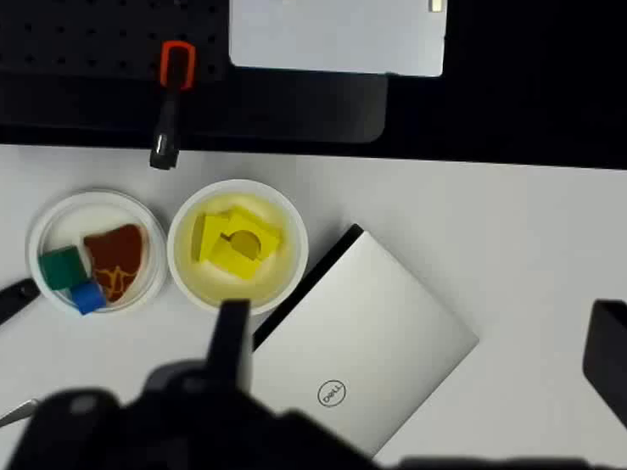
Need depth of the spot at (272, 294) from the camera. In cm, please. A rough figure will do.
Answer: 73
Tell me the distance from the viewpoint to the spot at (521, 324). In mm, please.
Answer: 829
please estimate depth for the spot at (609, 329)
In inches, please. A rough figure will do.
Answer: 6
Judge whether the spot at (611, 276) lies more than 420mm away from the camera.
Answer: yes
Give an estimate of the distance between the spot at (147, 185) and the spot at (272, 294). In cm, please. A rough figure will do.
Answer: 19
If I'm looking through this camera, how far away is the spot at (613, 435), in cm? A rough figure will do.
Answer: 89
